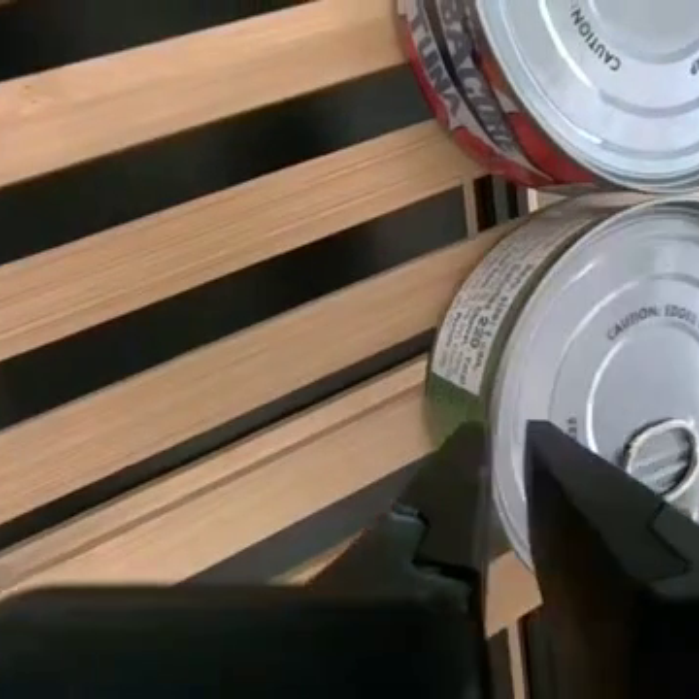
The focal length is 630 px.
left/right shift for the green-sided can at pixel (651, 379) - Right 35 mm.
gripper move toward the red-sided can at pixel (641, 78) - Right 27 mm, up 62 mm, forward 27 mm.
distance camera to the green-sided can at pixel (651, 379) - 131 mm.
